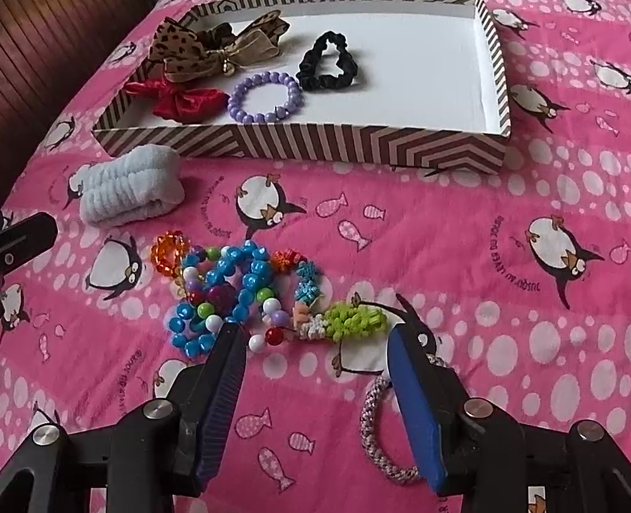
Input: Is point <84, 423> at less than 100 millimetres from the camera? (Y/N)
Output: N
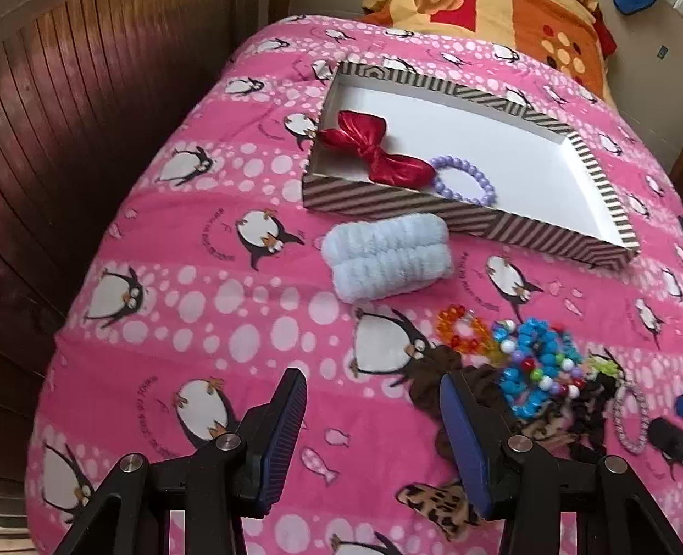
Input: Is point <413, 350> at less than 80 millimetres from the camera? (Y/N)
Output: N
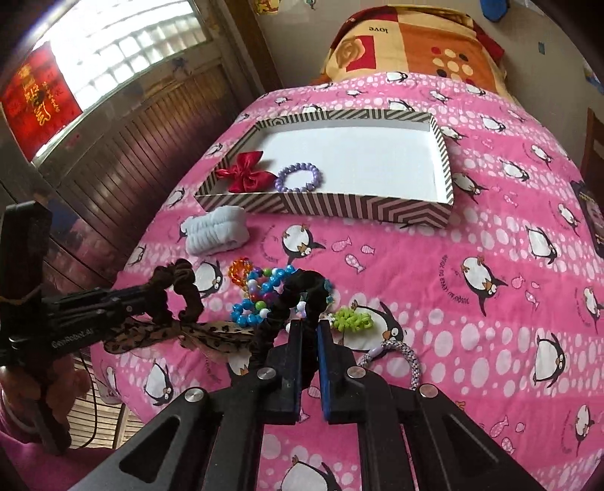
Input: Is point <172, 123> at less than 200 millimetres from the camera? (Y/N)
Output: N
